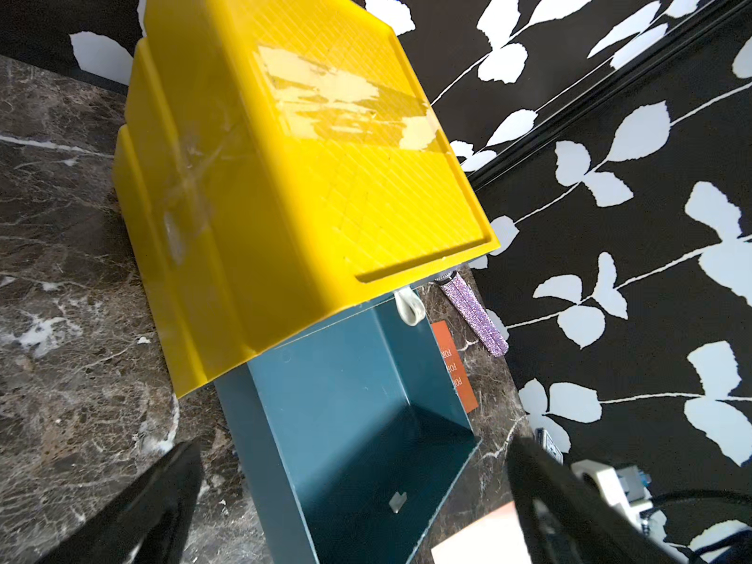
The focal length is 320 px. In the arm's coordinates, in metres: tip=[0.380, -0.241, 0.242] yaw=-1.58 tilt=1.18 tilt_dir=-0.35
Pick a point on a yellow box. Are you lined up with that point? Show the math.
Yellow box: at (296, 194)
Spot straight below the gripper: (165, 482)
Error right in the image ≈ -0.029 m, after correcting for the viewing angle (in raw pixels, the point is right of the landing spot)
Error up in the image ≈ 0.083 m
Image right, in the arm's axes = (cos(yaw), sin(yaw)) = (cos(-1.58), sin(-1.58)) = (-0.009, -1.000)
Image up, in the arm's axes = (-sin(yaw), cos(yaw)) = (1.000, -0.009)
Move = error right · image right + error up · image up = -0.029 · (-0.009, -1.000) + 0.083 · (1.000, -0.009) = (0.083, 0.028) m
Target = tip + move = (0.380, -0.241) + (0.083, 0.028) = (0.463, -0.213) m
Length of the move = √(0.083² + 0.028²) = 0.088 m
Lined up (within 0.02 m)? 0.088 ≥ 0.02, so no
